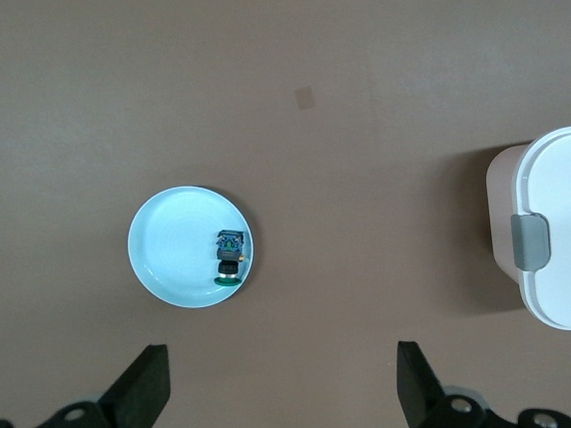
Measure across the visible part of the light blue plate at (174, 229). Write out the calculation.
Physical size ≈ 18.2 cm
Edges: (190, 187), (190, 306)
Size in pixels = 306 - 187 = 119 px
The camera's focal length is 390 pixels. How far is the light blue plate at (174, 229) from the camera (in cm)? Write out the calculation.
Depth = focal length * physical size / size in pixels = 390 * 18.2 / 119 = 59.6 cm
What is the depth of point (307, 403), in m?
0.624
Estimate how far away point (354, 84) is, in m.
0.551
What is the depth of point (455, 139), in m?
0.562
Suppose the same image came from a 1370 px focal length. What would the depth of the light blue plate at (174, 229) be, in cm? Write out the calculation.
Depth = focal length * physical size / size in pixels = 1370 * 18.2 / 119 = 209.5 cm
